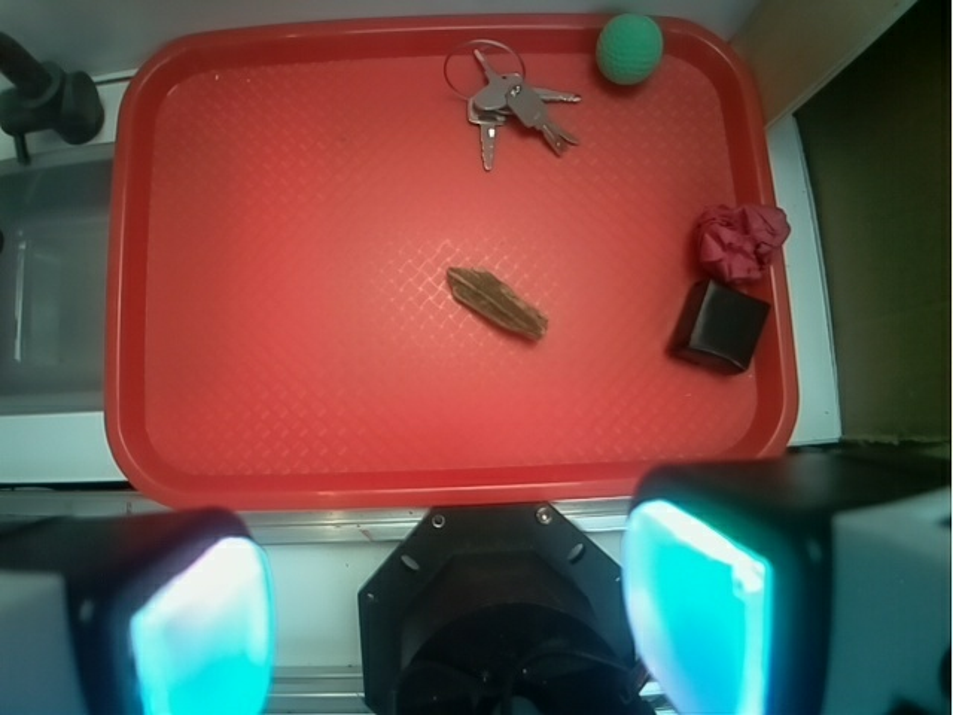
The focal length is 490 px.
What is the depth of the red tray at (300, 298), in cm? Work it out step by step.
True size ≈ 35.5 cm
Edges: (109, 271), (691, 253)
Size in the image = √((691 − 109)² + (271 − 253)²) = 582 px
Depth = focal length × true size ÷ size in the image = 490 × 35.5 ÷ 582 = 29.9 cm
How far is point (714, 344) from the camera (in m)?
0.279
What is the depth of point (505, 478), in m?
0.282
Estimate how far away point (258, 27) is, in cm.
29.3
